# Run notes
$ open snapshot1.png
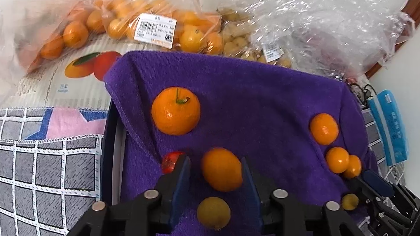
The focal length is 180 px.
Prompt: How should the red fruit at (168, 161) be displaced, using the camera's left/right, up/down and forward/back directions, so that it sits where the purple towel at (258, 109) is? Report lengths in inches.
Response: 3.4 inches right, 1.6 inches up, 2.7 inches forward

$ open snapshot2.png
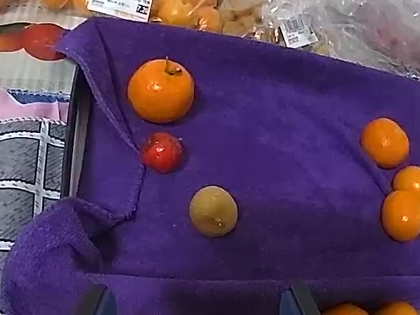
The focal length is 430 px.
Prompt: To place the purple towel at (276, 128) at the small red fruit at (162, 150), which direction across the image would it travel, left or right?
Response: left

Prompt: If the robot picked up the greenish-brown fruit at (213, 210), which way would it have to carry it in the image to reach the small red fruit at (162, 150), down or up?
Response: up

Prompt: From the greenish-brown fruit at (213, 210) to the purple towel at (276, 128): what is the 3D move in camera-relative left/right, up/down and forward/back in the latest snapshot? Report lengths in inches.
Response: 2.0 inches right, 2.2 inches up, 3.4 inches forward

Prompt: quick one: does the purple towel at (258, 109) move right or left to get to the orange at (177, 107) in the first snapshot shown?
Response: left

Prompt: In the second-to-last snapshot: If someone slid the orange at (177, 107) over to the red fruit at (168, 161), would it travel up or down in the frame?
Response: down

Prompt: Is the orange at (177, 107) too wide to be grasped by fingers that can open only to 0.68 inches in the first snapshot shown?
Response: yes

